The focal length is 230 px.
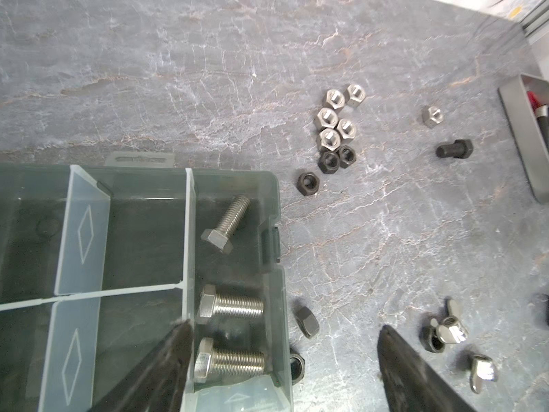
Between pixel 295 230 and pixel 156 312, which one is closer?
pixel 156 312

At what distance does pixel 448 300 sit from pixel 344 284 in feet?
0.413

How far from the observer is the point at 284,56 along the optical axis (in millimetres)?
281

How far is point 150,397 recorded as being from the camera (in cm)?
7.0

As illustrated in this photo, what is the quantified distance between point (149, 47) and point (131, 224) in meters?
0.173

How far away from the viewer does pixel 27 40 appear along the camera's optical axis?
21.4 centimetres

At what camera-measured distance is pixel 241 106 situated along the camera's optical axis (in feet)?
0.817

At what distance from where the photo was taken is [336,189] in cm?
25.1

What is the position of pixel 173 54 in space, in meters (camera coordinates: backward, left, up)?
(-0.245, 0.106, 0.149)

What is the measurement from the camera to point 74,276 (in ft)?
0.473

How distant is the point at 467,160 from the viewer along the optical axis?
1.032 feet

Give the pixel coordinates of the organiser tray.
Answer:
(270, 185)

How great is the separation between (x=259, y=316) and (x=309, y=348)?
57mm

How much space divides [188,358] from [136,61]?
258mm

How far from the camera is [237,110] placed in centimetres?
24.7

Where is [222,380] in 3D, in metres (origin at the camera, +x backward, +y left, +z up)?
(-0.180, 0.039, -0.125)

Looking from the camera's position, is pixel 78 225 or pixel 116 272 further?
pixel 116 272

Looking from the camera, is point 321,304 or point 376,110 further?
point 376,110
